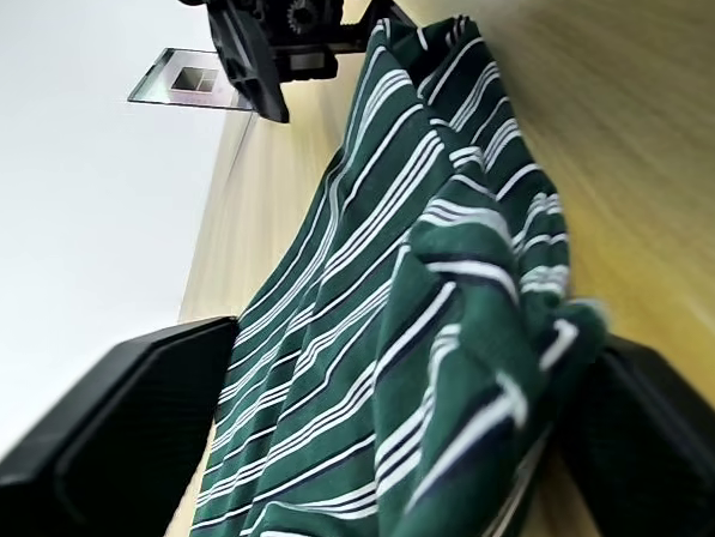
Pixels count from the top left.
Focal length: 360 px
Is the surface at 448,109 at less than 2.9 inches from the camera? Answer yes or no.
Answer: No.
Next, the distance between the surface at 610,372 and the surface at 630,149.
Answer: 2.4 inches.
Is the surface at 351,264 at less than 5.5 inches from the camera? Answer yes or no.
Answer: No.
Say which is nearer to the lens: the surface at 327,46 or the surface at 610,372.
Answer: The surface at 610,372.
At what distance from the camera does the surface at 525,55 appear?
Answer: 5.1 inches.
